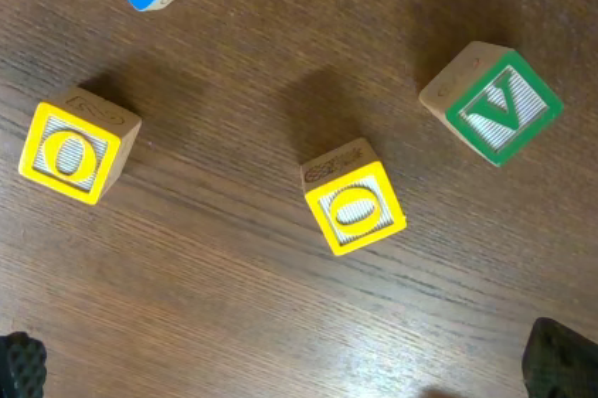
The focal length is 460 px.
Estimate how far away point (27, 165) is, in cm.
16.6
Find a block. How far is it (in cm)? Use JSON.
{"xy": [488, 95], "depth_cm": 15.4}
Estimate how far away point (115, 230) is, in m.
0.21
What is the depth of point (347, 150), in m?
0.19
